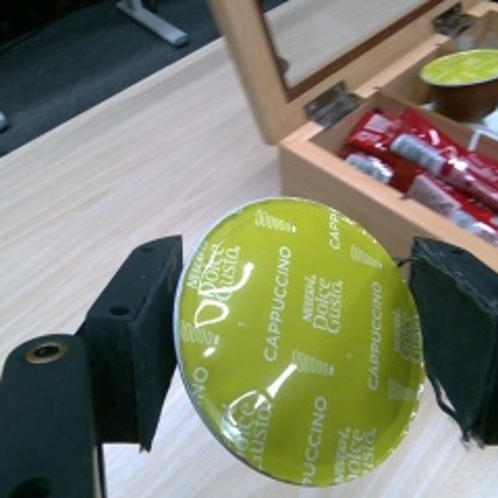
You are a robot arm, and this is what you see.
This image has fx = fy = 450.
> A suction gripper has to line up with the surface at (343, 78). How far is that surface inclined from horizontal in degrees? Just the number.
53
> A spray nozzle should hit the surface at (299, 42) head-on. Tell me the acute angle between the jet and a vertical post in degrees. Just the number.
2
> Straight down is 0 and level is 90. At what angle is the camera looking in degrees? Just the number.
39
